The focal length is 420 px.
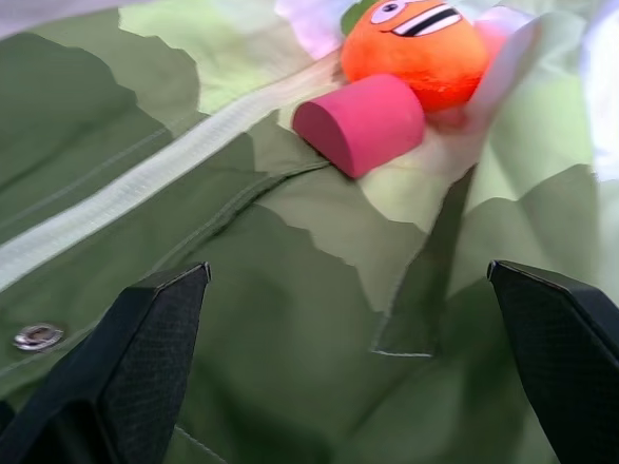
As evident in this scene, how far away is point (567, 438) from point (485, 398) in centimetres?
2.0

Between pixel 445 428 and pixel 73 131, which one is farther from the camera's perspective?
pixel 73 131

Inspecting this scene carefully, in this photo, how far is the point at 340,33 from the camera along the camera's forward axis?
23.9 cm

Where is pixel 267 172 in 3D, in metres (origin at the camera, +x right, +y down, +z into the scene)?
(-0.017, -0.024, 0.171)

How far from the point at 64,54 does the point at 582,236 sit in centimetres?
19.3

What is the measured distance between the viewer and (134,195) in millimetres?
155

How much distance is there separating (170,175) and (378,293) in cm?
9.3

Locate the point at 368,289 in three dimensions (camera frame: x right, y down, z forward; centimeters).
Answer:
(1.9, 1.8, 13.1)

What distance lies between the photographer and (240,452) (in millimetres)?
103

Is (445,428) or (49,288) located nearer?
(445,428)

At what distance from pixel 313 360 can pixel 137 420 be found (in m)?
0.055

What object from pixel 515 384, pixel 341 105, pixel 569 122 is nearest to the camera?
pixel 515 384

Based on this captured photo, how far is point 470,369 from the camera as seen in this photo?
95 mm

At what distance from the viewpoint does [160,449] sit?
73 millimetres

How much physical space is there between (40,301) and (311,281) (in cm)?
8.4

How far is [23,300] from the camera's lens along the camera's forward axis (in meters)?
0.127

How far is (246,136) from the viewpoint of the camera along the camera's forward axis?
0.187 metres

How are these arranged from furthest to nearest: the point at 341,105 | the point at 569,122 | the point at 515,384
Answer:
1. the point at 341,105
2. the point at 569,122
3. the point at 515,384

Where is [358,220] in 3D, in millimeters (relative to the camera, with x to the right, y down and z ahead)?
(18, -4, 156)

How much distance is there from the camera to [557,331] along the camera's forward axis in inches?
2.91

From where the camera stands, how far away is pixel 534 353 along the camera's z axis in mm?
81

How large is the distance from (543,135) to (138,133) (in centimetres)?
14.5
